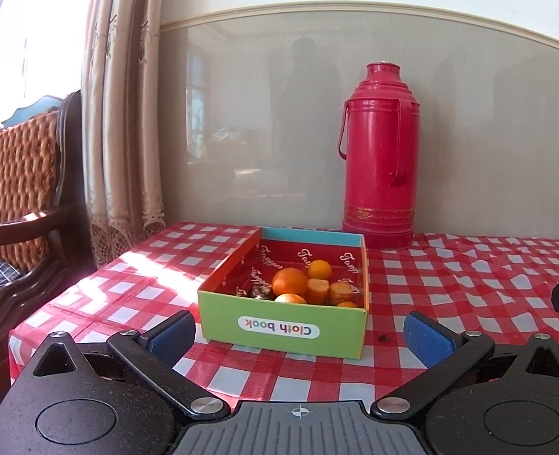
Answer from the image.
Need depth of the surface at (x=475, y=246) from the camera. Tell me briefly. 584 mm or so.
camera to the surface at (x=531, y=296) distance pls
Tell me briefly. Estimated at 365 mm.
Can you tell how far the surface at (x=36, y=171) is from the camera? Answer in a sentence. Its depth is about 718 mm.
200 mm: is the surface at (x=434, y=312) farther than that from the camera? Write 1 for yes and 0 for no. 1
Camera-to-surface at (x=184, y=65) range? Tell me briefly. 740 mm, roughly.
